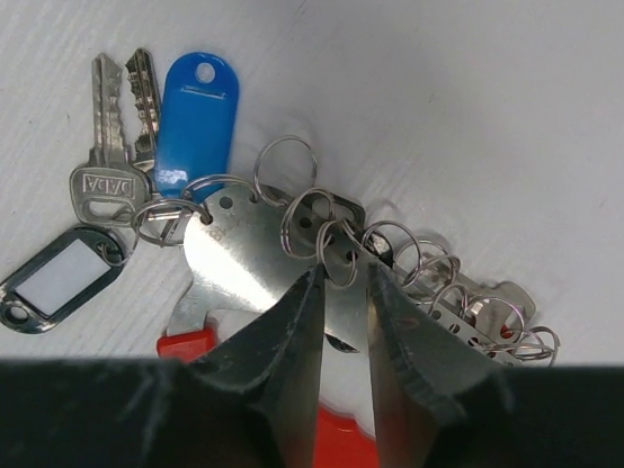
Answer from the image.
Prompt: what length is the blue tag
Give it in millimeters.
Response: Roughly 40 mm at its longest.

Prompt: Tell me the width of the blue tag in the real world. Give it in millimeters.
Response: About 22 mm, judging by the image.

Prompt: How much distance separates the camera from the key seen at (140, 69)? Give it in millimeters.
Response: About 150 mm from the camera.

